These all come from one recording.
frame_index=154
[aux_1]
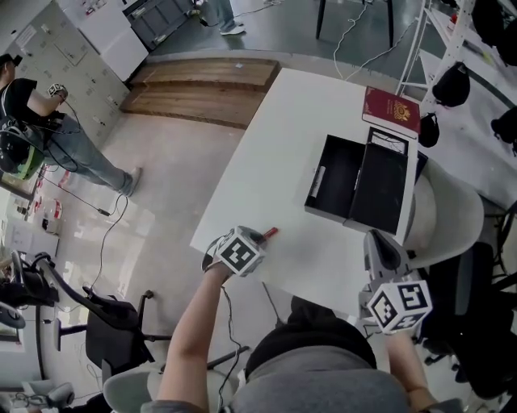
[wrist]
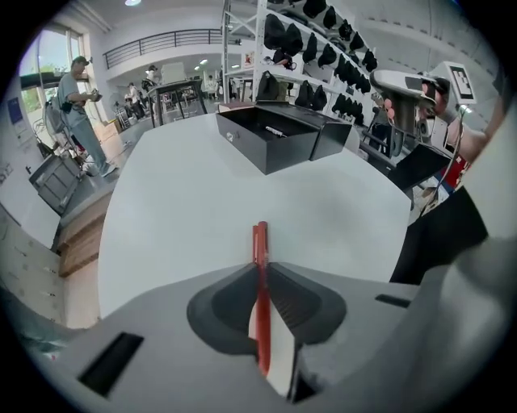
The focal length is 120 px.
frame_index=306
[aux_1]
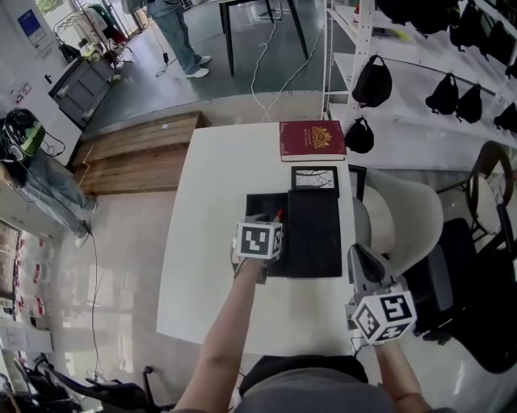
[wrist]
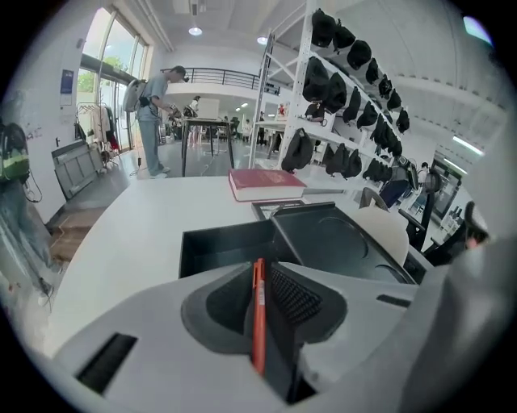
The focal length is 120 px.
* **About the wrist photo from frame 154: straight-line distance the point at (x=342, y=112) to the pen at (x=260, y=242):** 1921 millimeters.
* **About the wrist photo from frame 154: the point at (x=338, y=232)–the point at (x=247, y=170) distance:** 164 millimeters.
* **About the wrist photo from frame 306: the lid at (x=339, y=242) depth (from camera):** 141 millimeters.
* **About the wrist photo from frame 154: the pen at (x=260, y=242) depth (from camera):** 122 millimeters.
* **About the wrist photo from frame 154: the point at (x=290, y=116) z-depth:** 229 millimeters.
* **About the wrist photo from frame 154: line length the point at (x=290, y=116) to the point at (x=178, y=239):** 300 millimeters.
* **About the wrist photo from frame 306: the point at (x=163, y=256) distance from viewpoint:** 154 millimeters.
